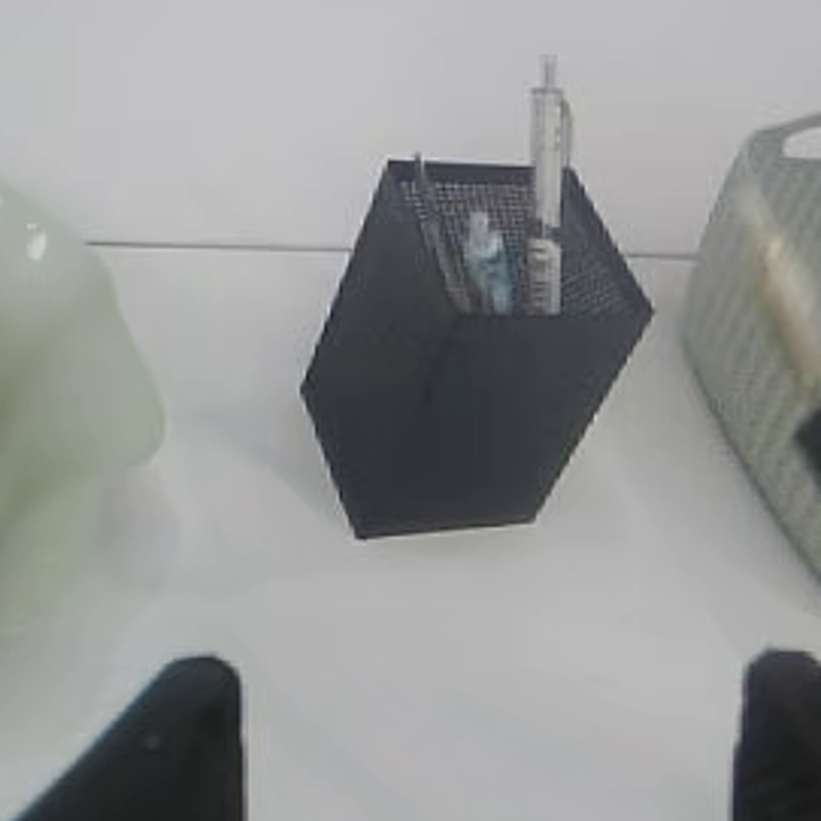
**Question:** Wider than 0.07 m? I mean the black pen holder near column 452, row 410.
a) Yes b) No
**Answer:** a)

